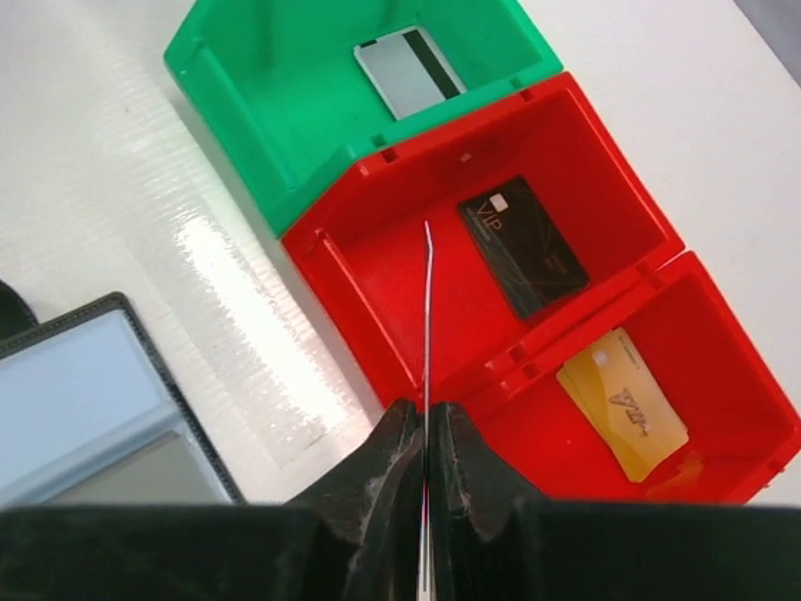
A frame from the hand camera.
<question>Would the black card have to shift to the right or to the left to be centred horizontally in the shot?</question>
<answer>Left.</answer>
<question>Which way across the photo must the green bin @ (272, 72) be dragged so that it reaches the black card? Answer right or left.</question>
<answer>Right.</answer>
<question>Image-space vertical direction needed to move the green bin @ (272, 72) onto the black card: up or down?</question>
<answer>Down.</answer>
